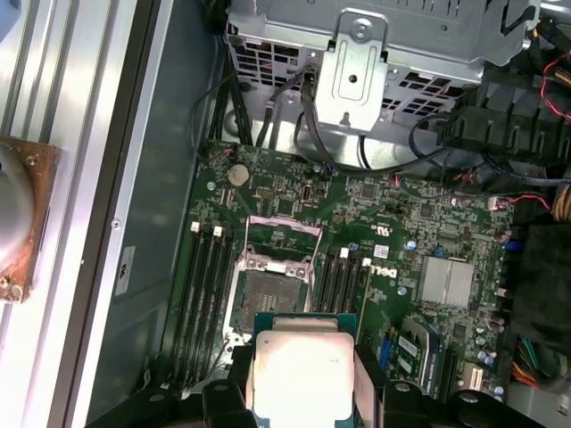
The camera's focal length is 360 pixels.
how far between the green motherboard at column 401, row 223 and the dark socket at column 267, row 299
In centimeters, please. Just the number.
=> 14.4
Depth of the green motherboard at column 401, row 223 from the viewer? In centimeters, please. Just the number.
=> 33.5
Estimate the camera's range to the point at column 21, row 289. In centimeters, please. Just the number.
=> 33.7
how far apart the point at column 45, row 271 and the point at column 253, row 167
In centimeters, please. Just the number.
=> 23.2
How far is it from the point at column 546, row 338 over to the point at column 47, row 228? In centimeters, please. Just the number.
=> 45.1
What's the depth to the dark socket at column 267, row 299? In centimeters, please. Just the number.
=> 32.7
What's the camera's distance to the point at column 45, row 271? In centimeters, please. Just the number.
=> 34.8
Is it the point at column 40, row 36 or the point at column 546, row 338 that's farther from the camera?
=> point at column 40, row 36
